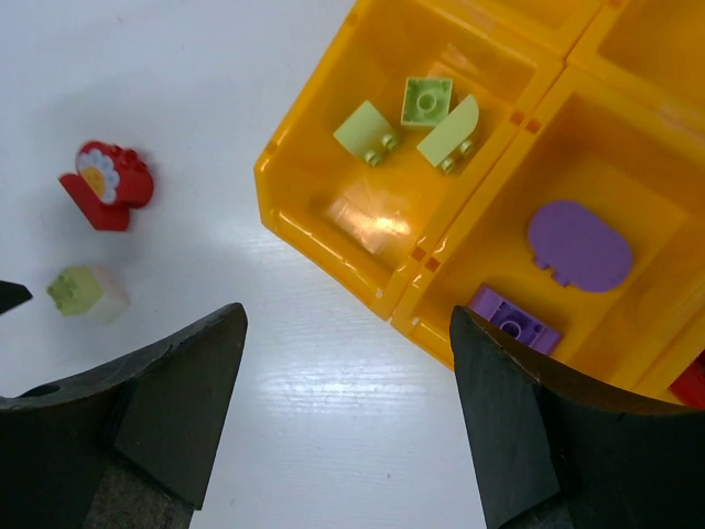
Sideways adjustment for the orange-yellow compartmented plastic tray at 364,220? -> 0.6 cm right
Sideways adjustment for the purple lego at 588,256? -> 13.9 cm right
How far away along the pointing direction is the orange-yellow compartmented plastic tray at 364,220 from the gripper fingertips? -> 15.1 cm
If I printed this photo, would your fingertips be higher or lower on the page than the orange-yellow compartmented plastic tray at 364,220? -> lower
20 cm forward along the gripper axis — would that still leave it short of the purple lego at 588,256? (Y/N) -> N
